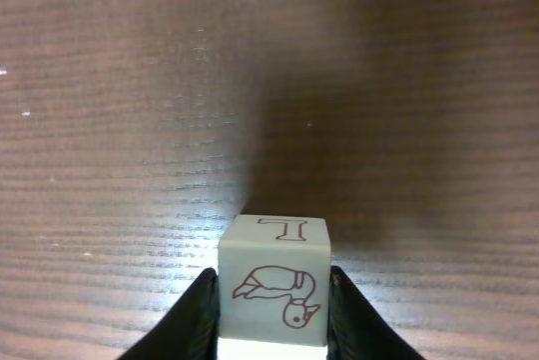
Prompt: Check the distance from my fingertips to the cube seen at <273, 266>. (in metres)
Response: 0.015m

